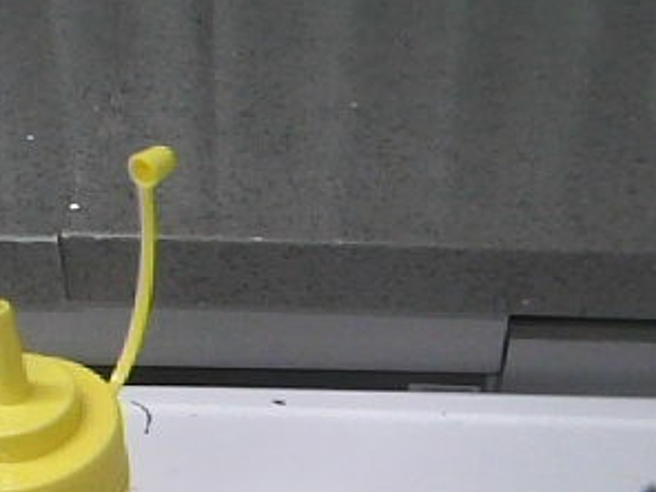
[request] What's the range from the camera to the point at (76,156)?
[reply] Around 23.4 inches
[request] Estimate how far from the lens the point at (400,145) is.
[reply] Around 24.3 inches
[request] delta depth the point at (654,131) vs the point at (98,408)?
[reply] Around 13.5 inches
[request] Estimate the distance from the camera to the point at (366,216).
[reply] Around 21.5 inches
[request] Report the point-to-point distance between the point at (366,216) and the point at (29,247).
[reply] Around 6.5 inches
